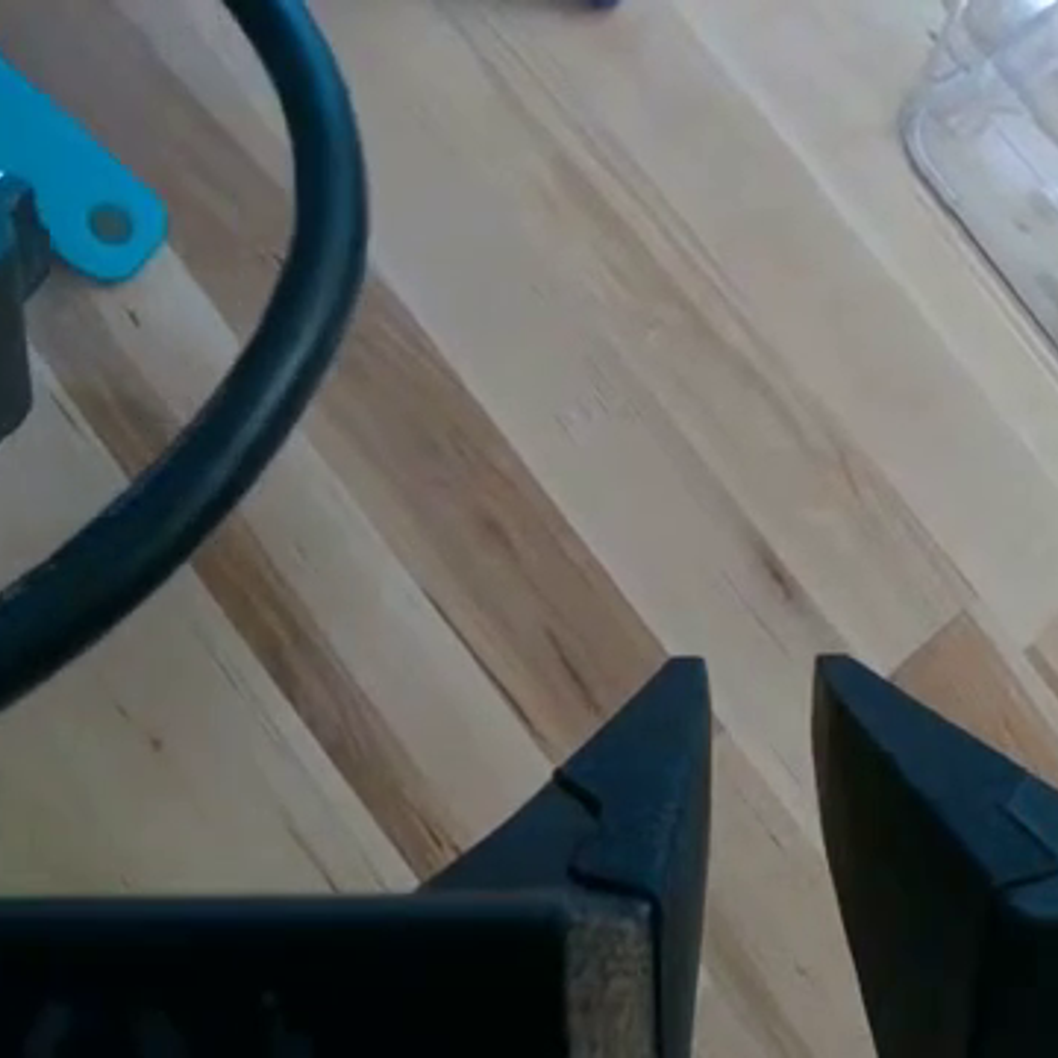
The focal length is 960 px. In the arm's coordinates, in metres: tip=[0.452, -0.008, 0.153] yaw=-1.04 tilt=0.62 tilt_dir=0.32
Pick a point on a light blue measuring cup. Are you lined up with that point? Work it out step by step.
Light blue measuring cup: pixel (77, 192)
Spot straight below the gripper: (625, 738)
Error right in the image ≈ -0.152 m
Error up in the image ≈ 0.142 m
Image right, in the arm's axes = (cos(yaw), sin(yaw)) = (cos(-1.04), sin(-1.04)) = (0.506, -0.862)
Image up, in the arm's axes = (-sin(yaw), cos(yaw)) = (0.862, 0.506)
Move = error right × image right + error up × image up = -0.152 × (0.506, -0.862) + 0.142 × (0.862, 0.506) = (0.045, 0.203) m
Target = tip + move = (0.452, -0.008) + (0.045, 0.203) = (0.497, 0.195) m
Distance to move = √(0.045² + 0.203²) = 0.208 m
Lined up (within 0.02 m)? 0.208 ≥ 0.02, so no
